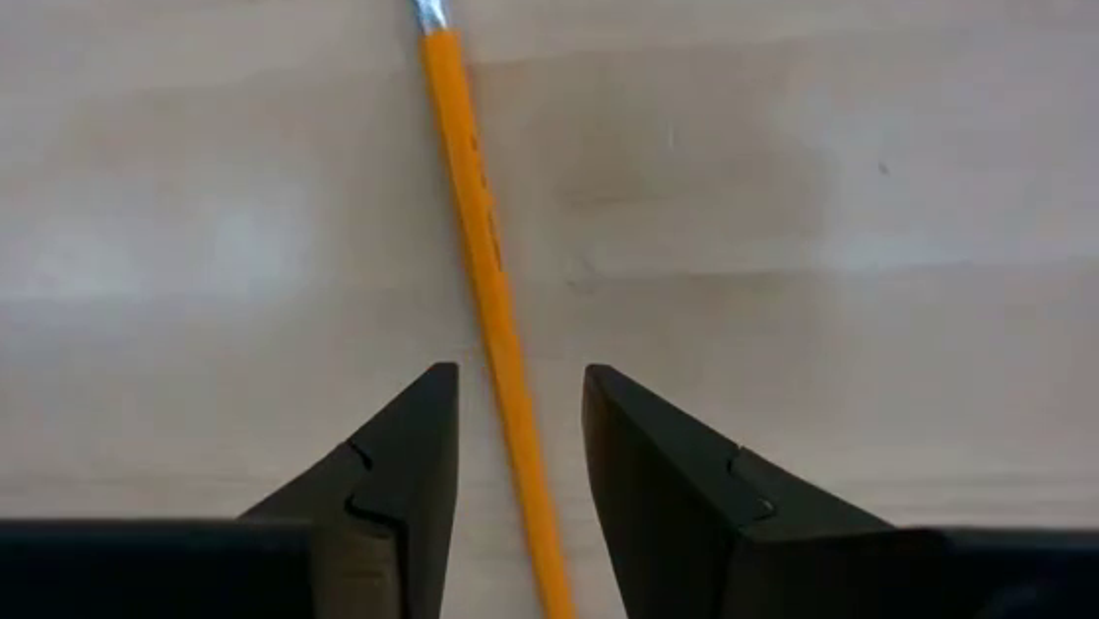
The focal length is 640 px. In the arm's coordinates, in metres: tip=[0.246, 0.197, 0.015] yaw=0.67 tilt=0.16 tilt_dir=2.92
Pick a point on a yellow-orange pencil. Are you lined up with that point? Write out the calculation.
Yellow-orange pencil: pixel (440, 44)
Going straight down, the gripper lands at: (534, 341)
Error right in the picture ~ -0.019 m
Error up in the picture ~ 0.061 m
Picture right, in the arm's axes = (cos(yaw), sin(yaw)) = (cos(0.67), sin(0.67)) = (0.784, 0.621)
Picture up, in the arm's axes = (-sin(yaw), cos(yaw)) = (-0.621, 0.784)
Move = error right * picture right + error up * picture up = -0.019 * (0.784, 0.621) + 0.061 * (-0.621, 0.784) = (-0.053, 0.036) m
Goal = tip + move = (0.246, 0.197) + (-0.053, 0.036) = (0.193, 0.233) m
Distance to move = sqrt((-0.053)**2 + 0.036**2) = 0.064 m
Lined up (within 0.02 m)? 0.064 >= 0.02, so no
